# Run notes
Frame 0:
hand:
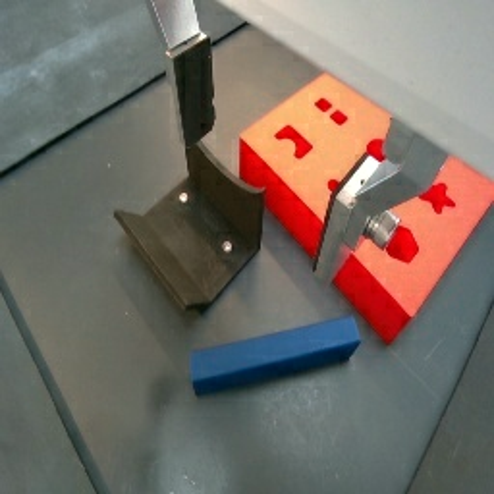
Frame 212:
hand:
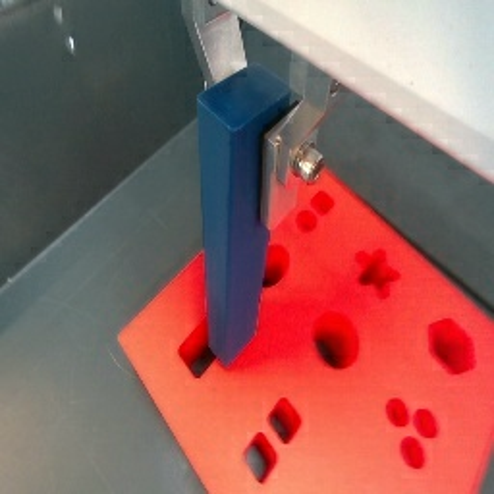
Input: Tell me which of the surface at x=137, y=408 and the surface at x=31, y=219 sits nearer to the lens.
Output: The surface at x=137, y=408.
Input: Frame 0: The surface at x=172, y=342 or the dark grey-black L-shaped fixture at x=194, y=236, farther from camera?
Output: The dark grey-black L-shaped fixture at x=194, y=236.
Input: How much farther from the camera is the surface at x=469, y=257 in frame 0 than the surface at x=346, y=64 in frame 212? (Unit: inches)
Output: 11 inches.
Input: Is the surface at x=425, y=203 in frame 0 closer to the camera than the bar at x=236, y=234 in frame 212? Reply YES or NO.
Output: NO.
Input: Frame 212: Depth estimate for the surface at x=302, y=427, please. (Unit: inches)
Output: Approximately 8 inches.
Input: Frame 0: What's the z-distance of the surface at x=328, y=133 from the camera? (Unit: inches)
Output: Approximately 14 inches.
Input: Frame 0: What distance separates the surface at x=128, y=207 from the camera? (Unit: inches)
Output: Approximately 14 inches.
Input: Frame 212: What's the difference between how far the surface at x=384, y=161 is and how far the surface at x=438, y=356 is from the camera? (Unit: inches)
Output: Approximately 3 inches.
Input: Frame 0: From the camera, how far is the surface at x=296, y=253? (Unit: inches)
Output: Approximately 14 inches.
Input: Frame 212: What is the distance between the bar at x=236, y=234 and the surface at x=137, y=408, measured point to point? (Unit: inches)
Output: Approximately 7 inches.
